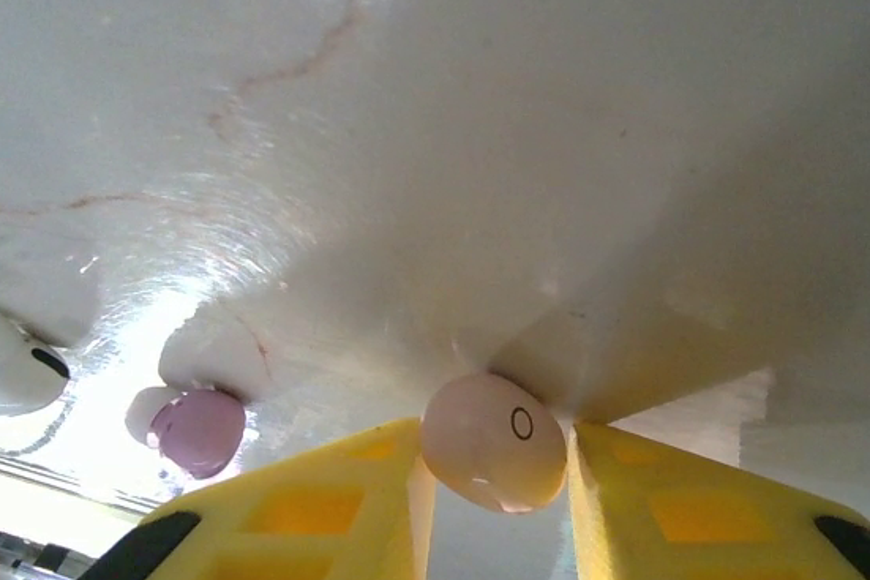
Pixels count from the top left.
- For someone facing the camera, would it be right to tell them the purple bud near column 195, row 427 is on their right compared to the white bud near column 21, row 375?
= no
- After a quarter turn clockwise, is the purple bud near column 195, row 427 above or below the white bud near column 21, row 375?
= below
